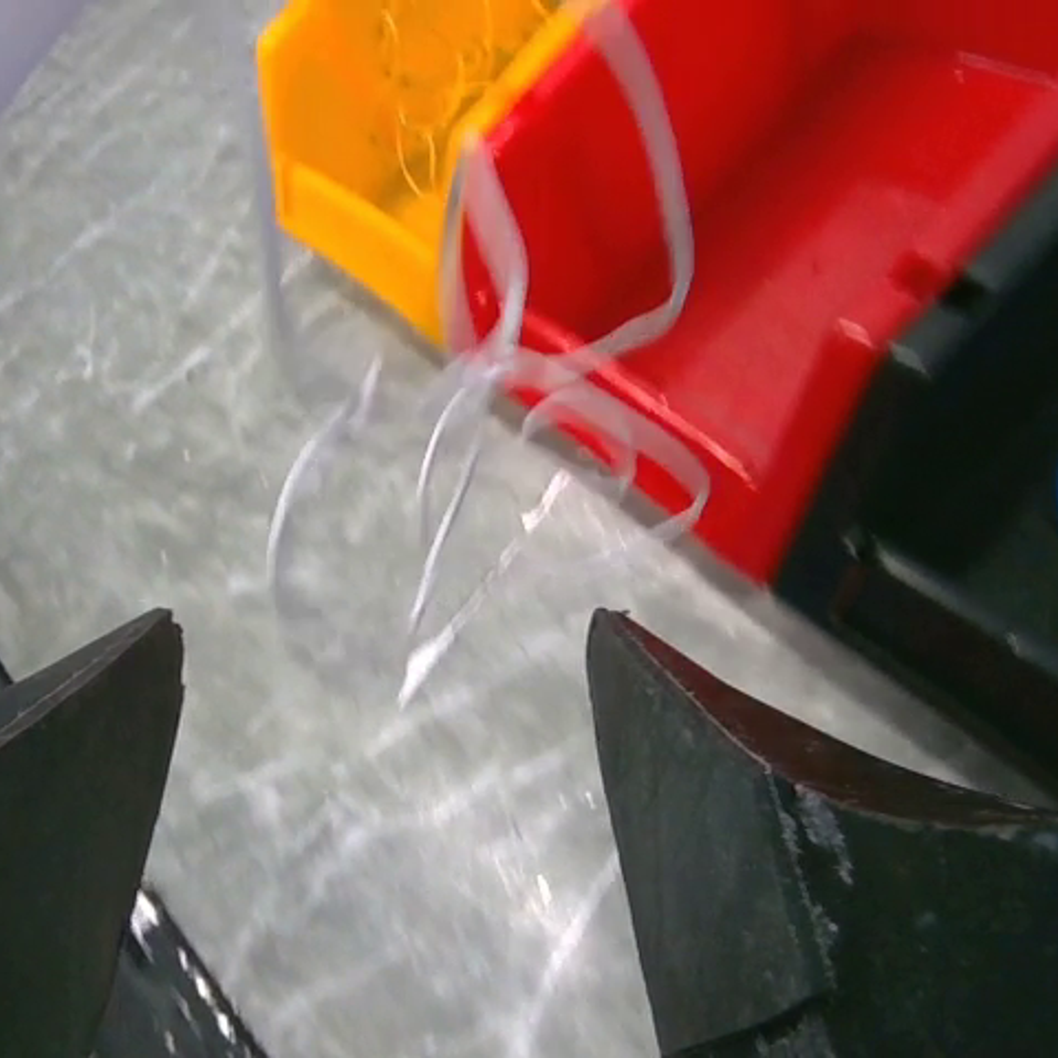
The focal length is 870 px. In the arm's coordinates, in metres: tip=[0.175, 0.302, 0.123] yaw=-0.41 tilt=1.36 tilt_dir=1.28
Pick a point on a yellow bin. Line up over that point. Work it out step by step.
Yellow bin: pixel (378, 87)
Going straight down, the gripper lands at: (595, 750)
Offset right in the image ~ -0.043 m
Offset up in the image ~ 0.231 m
Image right, in the arm's axes = (cos(yaw), sin(yaw)) = (cos(-0.41), sin(-0.41)) = (0.917, -0.399)
Image up, in the arm's axes = (-sin(yaw), cos(yaw)) = (0.399, 0.917)
Move = offset right * image right + offset up * image up = -0.043 * (0.917, -0.399) + 0.231 * (0.399, 0.917) = (0.053, 0.229) m
Goal = tip + move = (0.175, 0.302) + (0.053, 0.229) = (0.228, 0.531) m
Distance to move = sqrt(0.053**2 + 0.229**2) = 0.235 m
Lined up before the move (within 0.02 m)? 0.235 >= 0.02, so no
